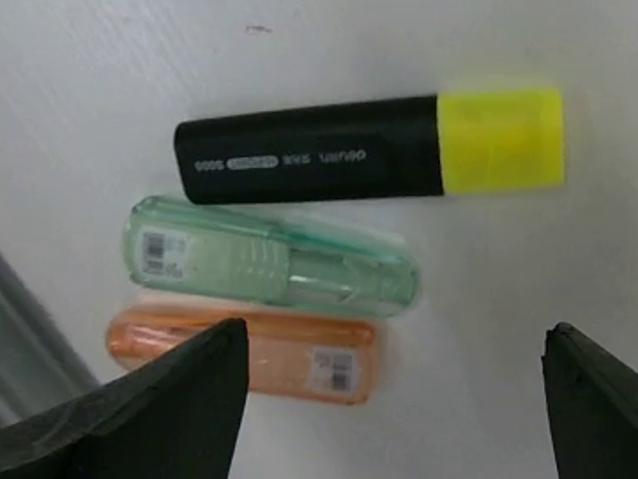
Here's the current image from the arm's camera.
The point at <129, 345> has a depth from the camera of 22.4 cm.
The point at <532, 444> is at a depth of 22.4 cm.
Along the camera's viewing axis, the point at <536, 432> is 22.2 cm out.
